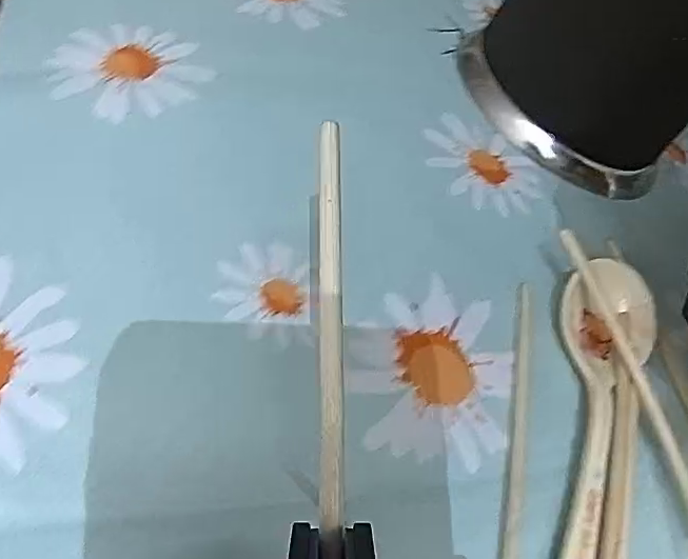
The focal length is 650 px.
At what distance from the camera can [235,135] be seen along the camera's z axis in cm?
22.8

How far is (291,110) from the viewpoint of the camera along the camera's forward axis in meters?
0.246

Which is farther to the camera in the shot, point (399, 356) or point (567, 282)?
point (567, 282)

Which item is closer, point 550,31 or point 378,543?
point 378,543

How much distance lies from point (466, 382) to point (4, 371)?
0.449ft

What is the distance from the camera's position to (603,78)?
0.250m

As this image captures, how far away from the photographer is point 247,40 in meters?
0.263

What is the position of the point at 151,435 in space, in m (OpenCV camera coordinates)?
(-0.050, 0.039, 0.159)

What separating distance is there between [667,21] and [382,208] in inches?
5.42

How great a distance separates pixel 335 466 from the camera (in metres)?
0.128

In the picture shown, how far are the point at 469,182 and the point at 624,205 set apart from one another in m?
0.089

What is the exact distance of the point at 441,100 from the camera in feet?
0.925

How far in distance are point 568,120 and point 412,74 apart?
0.237 ft

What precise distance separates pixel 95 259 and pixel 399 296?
96 mm

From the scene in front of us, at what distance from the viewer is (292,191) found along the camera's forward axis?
22.1 centimetres

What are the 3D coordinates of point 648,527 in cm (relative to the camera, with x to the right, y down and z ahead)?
(10.5, 8.1, 19.3)

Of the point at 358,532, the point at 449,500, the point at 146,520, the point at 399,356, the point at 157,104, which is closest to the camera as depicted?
the point at 358,532

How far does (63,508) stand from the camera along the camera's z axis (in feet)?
0.461

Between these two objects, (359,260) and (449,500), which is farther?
(359,260)

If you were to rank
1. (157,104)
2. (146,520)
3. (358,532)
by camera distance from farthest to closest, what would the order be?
(157,104), (146,520), (358,532)

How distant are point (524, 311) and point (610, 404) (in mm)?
46

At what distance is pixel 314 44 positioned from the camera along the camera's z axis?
276 mm

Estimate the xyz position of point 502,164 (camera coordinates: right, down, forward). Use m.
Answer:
(0.067, -0.050, 0.271)
